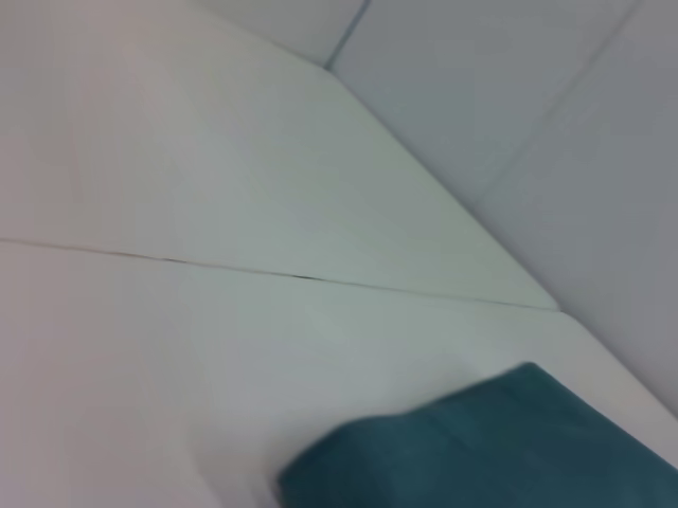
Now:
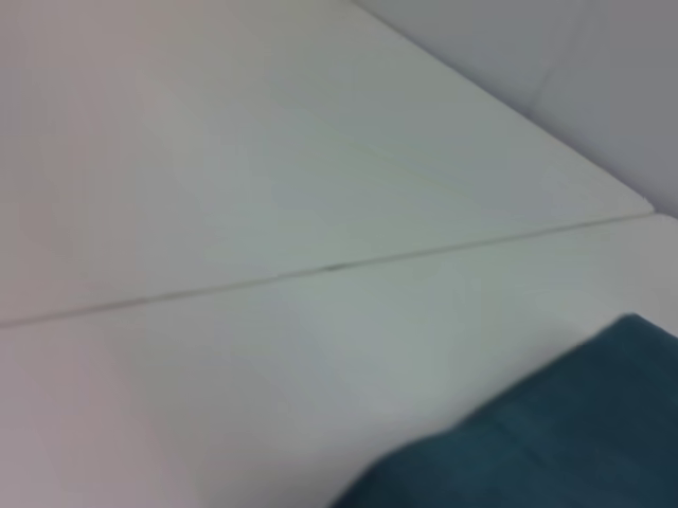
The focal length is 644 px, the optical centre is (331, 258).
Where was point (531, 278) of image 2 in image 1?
[456, 331]
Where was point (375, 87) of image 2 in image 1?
[349, 149]
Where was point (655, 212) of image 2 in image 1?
[560, 310]
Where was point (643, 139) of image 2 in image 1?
[560, 248]
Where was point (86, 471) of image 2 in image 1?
[101, 370]
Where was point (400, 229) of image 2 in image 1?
[359, 264]
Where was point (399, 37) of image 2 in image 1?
[373, 115]
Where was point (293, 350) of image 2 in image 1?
[267, 330]
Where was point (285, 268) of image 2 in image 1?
[265, 267]
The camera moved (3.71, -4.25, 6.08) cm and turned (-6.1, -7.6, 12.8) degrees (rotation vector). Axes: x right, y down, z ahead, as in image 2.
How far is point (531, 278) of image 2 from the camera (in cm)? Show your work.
Match in image 1: (456, 331)
Lens distortion: small
With the camera's turn undone = (456, 331) rotated by (6.1, 7.6, -12.8) degrees = (552, 224)
Disparity in y = 224 - 278 = -54 px
Pixels from centre = 224 - 258 = -34 px
Depth = (focal length · move down - pixels from centre · move ahead) / disparity = (644 · (-4.25) - (-34) · 6.08) / (-54) = (-2737 - (-206.72)) / (-54) = -2530.28 / (-54) = 46.9 cm
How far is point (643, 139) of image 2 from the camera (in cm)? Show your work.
Match in image 1: (560, 248)
Lens distortion: small
With the camera's turn undone = (560, 248) rotated by (6.1, 7.6, -12.8) degrees = (648, 113)
Disparity in y = 113 - 139 = -26 px
Pixels from centre = 113 - 258 = -145 px
Depth = (focal length · move down - pixels from centre · move ahead) / disparity = (644 · (-4.25) - (-145) · 6.08) / (-26) = (-2737 - (-881.6)) / (-26) = -1855.4 / (-26) = 71.4 cm
